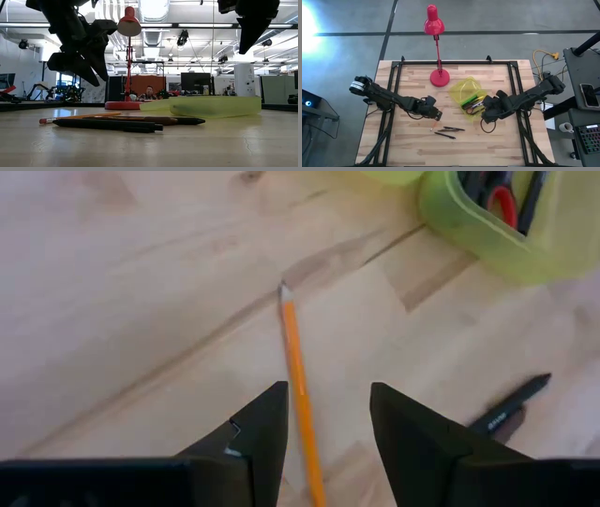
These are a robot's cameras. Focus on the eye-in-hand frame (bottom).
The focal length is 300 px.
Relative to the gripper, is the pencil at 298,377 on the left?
yes
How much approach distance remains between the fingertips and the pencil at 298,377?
about 2.5 inches
